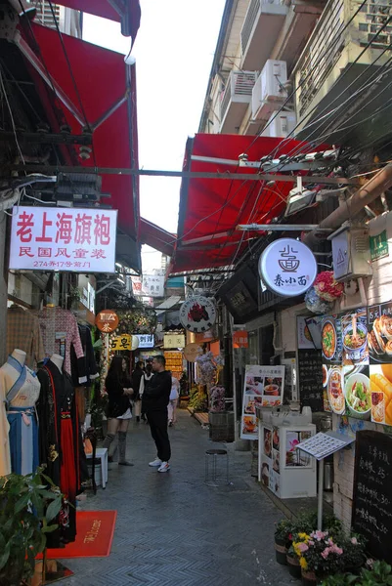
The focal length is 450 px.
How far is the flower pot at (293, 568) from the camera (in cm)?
447.7
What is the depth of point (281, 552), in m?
4.750
